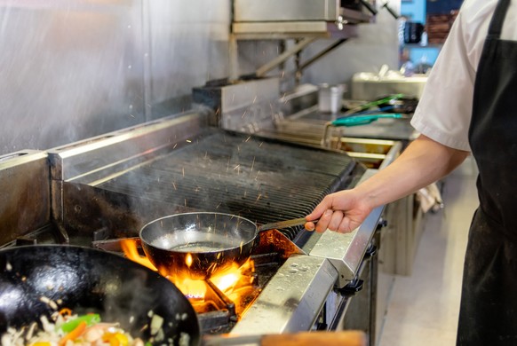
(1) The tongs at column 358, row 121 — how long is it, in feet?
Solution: 0.9
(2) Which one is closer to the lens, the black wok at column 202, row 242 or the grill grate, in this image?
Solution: black wok
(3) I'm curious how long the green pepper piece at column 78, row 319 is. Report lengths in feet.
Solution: 0.2
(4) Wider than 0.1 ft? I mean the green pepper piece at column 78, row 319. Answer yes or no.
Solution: No
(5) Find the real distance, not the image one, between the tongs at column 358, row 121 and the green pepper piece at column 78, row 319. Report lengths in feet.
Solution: 5.6
